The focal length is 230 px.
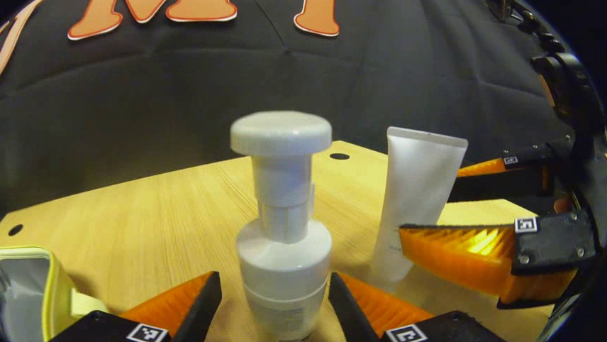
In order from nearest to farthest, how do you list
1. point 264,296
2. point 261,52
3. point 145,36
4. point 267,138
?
point 267,138, point 264,296, point 145,36, point 261,52

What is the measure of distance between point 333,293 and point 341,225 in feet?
0.650

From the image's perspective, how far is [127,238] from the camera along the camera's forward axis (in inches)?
9.81

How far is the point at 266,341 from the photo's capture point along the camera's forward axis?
0.415 ft

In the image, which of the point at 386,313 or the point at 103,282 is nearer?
the point at 386,313

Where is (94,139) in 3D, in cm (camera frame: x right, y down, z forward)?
(-45.0, -9.2, 33.5)

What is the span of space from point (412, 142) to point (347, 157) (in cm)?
48.6

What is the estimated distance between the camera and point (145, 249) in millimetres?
234

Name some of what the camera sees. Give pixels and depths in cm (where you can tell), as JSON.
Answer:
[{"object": "white pump bottle", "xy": [283, 232], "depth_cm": 9.3}, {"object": "white tube", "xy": [418, 203]}, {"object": "wooden table", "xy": [142, 224], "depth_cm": 28.3}, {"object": "small yellow-trimmed suitcase", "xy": [21, 294]}]

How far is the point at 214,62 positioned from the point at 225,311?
524mm

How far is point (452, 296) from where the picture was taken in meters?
0.179

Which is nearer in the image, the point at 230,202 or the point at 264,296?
the point at 264,296

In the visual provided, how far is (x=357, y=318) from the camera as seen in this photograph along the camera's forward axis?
3.34 inches

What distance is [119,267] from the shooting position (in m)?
0.194

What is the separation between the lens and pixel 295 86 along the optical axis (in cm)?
57.9

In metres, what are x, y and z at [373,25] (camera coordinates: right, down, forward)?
(0.258, -0.572, 0.605)

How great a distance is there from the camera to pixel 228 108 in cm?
50.7

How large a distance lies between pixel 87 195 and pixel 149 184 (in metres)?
0.179
